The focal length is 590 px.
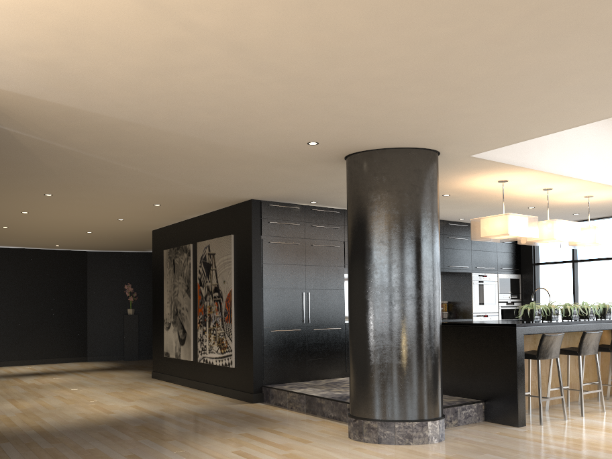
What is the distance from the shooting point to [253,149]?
5615 millimetres

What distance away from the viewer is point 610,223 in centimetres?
1003

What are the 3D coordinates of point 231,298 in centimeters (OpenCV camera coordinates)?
(-105, 98, 831)

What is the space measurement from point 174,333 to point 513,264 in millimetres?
6335

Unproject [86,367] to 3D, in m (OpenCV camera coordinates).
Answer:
(-4.86, 3.05, 12.94)

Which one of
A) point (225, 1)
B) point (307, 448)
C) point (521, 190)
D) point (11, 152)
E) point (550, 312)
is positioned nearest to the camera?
point (225, 1)

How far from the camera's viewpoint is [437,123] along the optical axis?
487 centimetres

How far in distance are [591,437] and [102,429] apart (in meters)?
4.91

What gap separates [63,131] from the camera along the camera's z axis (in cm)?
498

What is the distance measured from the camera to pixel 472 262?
34.3 ft

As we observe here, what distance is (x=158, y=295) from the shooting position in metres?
10.7

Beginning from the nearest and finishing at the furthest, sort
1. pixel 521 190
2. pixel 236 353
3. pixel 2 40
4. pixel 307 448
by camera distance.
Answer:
pixel 2 40 < pixel 307 448 < pixel 521 190 < pixel 236 353

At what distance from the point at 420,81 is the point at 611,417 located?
15.5 feet

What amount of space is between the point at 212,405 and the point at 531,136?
5.00 meters

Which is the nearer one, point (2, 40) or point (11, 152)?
point (2, 40)

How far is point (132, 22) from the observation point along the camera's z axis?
317 cm

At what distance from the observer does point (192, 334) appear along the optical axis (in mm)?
9376

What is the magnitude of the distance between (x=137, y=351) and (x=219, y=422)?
8.76 metres

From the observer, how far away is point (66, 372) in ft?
38.9

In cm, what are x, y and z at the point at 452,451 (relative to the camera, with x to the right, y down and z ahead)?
(128, 192, 497)

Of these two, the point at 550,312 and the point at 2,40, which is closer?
the point at 2,40

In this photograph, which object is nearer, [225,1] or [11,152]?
[225,1]

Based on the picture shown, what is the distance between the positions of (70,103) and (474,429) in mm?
4723
